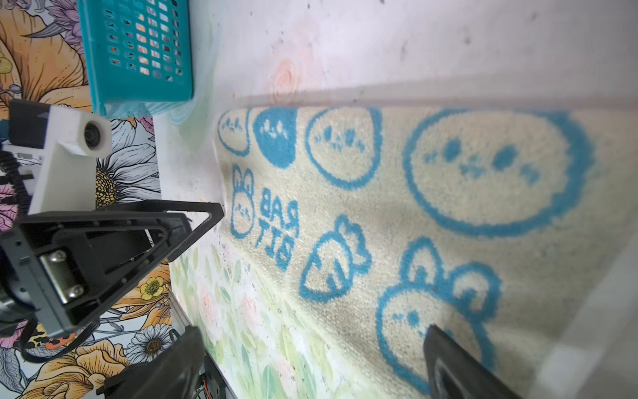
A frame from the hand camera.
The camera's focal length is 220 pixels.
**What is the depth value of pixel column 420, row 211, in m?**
~0.096 meters

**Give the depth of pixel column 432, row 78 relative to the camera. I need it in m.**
~0.101 meters

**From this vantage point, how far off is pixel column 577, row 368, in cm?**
~7.1 centimeters

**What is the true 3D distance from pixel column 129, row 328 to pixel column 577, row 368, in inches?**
~33.2 inches

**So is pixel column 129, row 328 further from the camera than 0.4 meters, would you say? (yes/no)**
yes

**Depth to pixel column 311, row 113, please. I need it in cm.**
~12.9 centimeters

